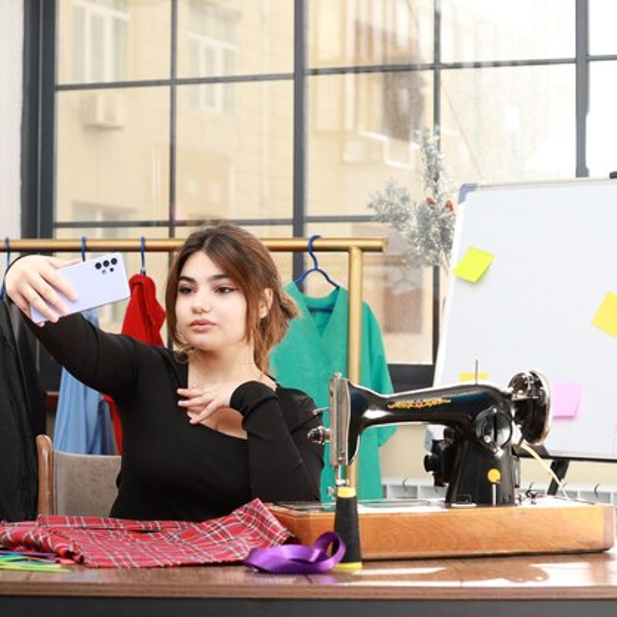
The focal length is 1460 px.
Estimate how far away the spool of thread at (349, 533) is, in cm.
207.8
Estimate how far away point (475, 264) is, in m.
3.721
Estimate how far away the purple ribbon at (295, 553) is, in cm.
203.6
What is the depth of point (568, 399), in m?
3.521
